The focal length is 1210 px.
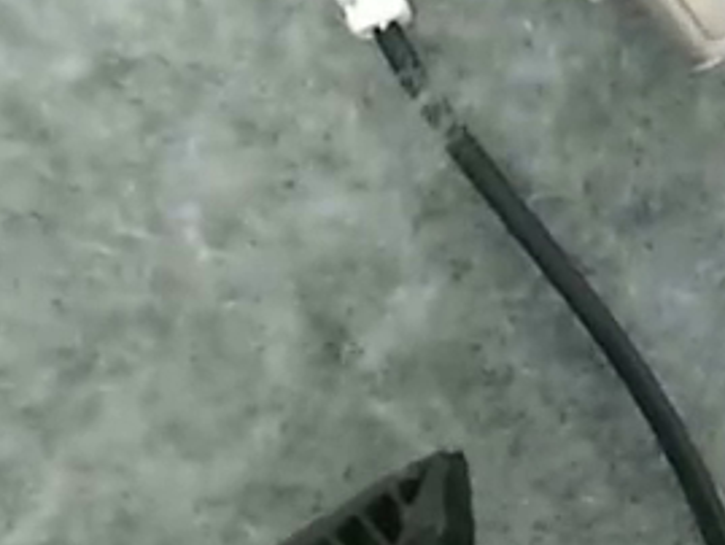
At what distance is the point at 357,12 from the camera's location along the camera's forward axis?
0.138 meters

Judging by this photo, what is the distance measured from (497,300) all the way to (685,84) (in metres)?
0.035

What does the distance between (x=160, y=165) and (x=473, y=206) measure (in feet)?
0.113

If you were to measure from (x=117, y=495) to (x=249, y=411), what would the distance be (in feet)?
0.052

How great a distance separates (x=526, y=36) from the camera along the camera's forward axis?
0.143 meters

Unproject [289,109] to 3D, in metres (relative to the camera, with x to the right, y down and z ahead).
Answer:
(-0.008, -0.018, 0.141)

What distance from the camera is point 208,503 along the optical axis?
133 mm

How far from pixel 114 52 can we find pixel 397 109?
1.23 inches

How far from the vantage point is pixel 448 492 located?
0.118m

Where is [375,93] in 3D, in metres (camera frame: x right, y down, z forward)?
(0.002, -0.021, 0.141)

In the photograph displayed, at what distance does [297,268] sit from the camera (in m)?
0.138

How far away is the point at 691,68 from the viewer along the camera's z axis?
0.467 ft

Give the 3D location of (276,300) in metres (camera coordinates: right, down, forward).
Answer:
(-0.009, 0.003, 0.137)

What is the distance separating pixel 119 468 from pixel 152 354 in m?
0.012

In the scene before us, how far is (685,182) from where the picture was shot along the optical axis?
14.0 cm

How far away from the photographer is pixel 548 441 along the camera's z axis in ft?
0.441

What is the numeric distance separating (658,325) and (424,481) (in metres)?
0.037

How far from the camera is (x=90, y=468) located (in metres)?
0.134
